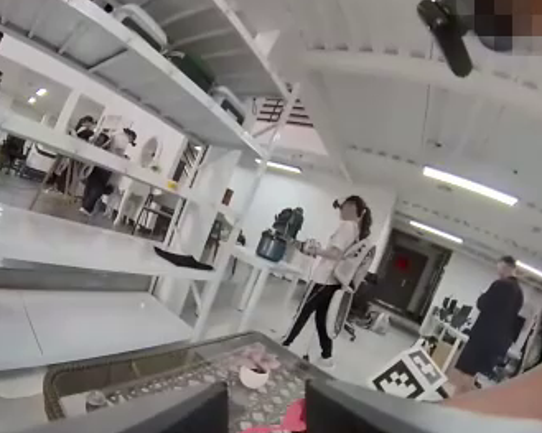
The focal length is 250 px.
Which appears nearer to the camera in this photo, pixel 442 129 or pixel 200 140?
pixel 200 140

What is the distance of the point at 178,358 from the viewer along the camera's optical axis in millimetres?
448

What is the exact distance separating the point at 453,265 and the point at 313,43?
5.32 m

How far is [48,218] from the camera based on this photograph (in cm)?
106.0

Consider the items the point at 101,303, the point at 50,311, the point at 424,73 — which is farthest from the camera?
the point at 424,73

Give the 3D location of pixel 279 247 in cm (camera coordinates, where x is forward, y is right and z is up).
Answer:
(222.0, 7.5, -28.0)

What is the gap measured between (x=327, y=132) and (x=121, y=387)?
3669 mm

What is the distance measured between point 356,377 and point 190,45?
3.09m

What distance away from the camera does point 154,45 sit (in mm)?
998

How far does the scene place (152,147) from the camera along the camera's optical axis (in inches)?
154.01

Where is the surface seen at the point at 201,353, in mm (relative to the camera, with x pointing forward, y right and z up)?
(505, -163, -315)

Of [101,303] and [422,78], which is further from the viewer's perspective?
[422,78]

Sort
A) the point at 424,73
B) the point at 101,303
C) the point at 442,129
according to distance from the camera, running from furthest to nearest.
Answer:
1. the point at 442,129
2. the point at 424,73
3. the point at 101,303

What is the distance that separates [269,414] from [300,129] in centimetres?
471.9

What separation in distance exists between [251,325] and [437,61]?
3066mm

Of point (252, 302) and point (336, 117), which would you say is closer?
point (252, 302)

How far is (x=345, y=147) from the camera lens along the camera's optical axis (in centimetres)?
417.6

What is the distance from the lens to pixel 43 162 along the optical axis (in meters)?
4.38

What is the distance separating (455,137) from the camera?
8.448 feet

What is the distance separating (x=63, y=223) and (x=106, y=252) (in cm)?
38.9

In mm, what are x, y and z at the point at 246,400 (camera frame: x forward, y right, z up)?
(403, -48, -364)

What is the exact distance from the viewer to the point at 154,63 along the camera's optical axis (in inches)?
33.00

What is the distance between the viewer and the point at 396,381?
25.5cm
